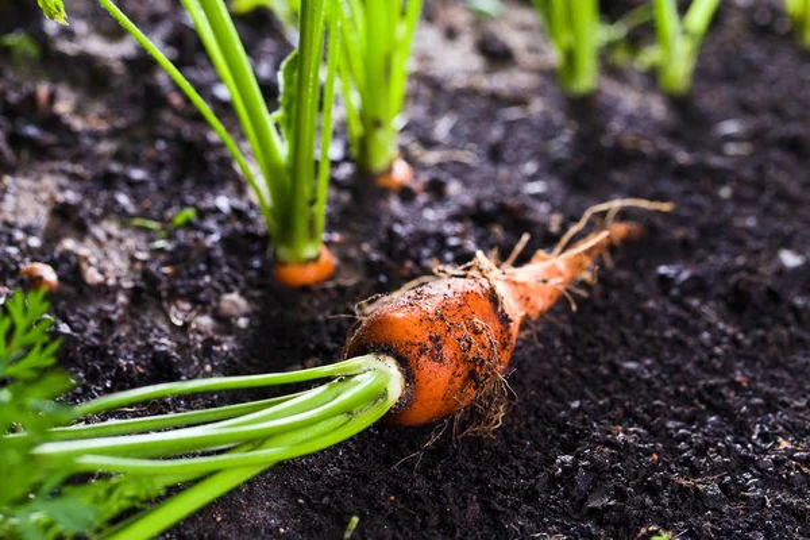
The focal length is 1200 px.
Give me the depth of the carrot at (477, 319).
40.1 centimetres.
